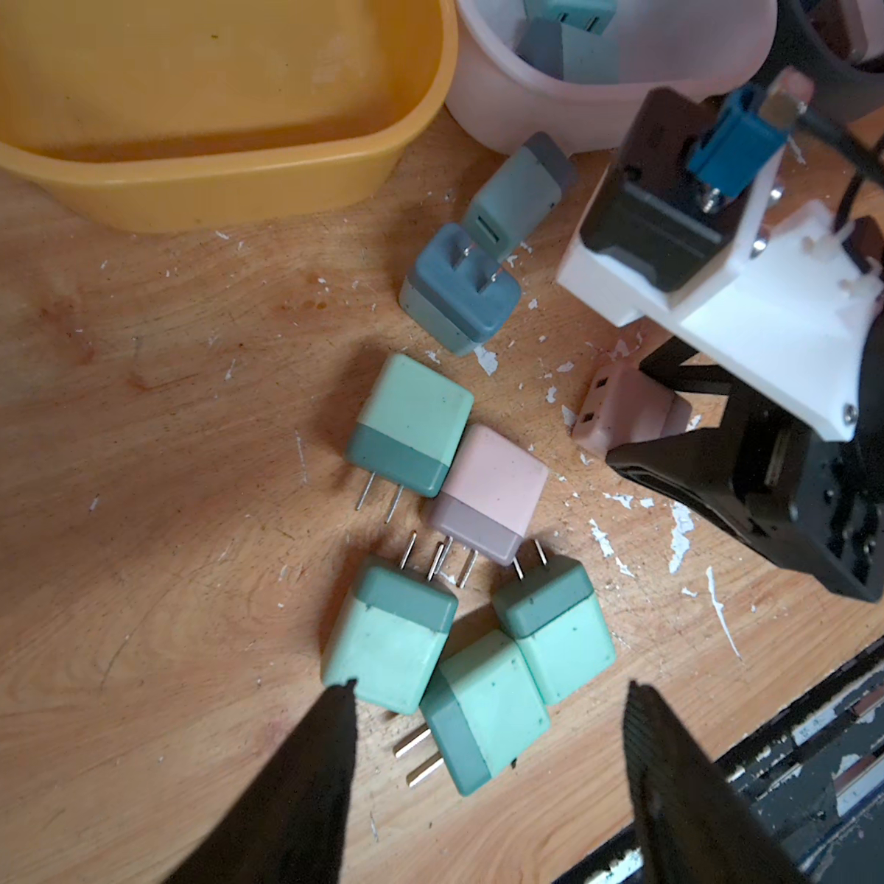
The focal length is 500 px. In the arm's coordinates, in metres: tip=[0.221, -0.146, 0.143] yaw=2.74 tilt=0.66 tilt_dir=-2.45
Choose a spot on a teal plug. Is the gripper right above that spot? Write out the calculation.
Teal plug: pixel (547, 605)
Where the gripper would land: (397, 597)
Error right in the picture ~ 0.064 m
Error up in the picture ~ -0.008 m
Picture right, in the arm's axes = (cos(yaw), sin(yaw)) = (cos(2.74), sin(2.74)) = (-0.920, 0.391)
Picture up, in the arm's axes = (-sin(yaw), cos(yaw)) = (-0.391, -0.920)
Move = error right * picture right + error up * picture up = 0.064 * (-0.920, 0.391) + (-0.008) * (-0.391, -0.920) = (-0.056, 0.032) m
Target = tip + move = (0.221, -0.146) + (-0.056, 0.032) = (0.165, -0.114) m
Length of the move = sqrt((-0.056)**2 + 0.032**2) = 0.064 m
Lined up (within 0.02 m)? 0.064 >= 0.02, so no
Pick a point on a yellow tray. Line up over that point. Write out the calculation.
Yellow tray: pixel (184, 115)
Where the gripper would land: (397, 597)
Error right in the picture ~ -0.086 m
Error up in the picture ~ 0.182 m
Picture right, in the arm's axes = (cos(yaw), sin(yaw)) = (cos(2.74), sin(2.74)) = (-0.920, 0.391)
Picture up, in the arm's axes = (-sin(yaw), cos(yaw)) = (-0.391, -0.920)
Move = error right * picture right + error up * picture up = -0.086 * (-0.920, 0.391) + 0.182 * (-0.391, -0.920) = (0.008, -0.201) m
Target = tip + move = (0.221, -0.146) + (0.008, -0.201) = (0.229, -0.347) m
Length of the move = sqrt(0.008**2 + (-0.201)**2) = 0.201 m
Already lined up (within 0.02 m)? 0.201 >= 0.02, so no
